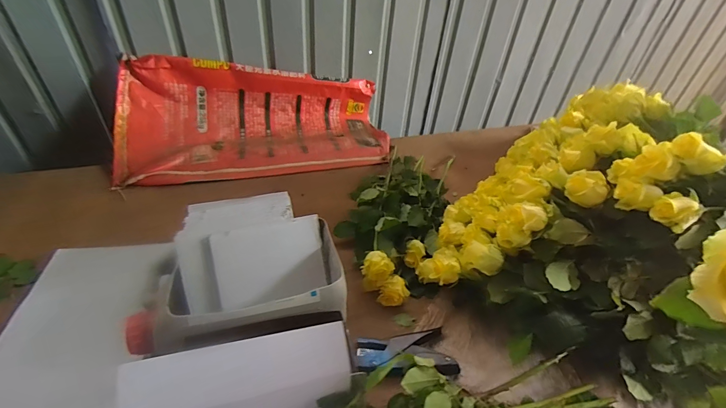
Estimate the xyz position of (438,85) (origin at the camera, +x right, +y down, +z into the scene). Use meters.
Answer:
(0.262, -0.410, 1.232)

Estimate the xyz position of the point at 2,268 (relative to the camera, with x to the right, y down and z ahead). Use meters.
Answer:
(-0.595, 0.106, 0.588)

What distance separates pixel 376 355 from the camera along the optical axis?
53.3cm

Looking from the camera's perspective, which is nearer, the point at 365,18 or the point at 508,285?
the point at 508,285

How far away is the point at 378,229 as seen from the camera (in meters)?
0.65

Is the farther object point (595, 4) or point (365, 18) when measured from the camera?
point (595, 4)

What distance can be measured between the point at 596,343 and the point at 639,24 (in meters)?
1.39

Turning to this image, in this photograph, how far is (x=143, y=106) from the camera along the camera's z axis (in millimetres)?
897

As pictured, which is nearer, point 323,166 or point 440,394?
point 440,394

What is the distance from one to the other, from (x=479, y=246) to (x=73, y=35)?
3.260 feet

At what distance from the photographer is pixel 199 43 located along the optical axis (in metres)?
0.92

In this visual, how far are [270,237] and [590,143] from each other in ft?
1.68

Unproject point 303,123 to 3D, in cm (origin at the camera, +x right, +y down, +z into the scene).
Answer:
(-18.6, -24.9, 111.0)

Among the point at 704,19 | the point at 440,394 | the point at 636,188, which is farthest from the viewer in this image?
the point at 704,19

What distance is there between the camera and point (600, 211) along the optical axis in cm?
52.5

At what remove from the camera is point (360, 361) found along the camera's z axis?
1.708 feet

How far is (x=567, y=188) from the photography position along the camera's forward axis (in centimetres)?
53.2

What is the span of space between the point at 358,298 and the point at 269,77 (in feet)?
2.33

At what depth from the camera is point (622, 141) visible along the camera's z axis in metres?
0.54

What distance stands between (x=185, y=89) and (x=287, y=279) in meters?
0.69

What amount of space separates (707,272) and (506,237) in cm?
29.2

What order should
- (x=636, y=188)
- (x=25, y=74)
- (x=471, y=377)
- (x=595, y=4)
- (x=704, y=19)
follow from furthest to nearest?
(x=704, y=19) > (x=595, y=4) > (x=25, y=74) > (x=471, y=377) > (x=636, y=188)

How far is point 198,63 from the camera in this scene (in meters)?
0.92
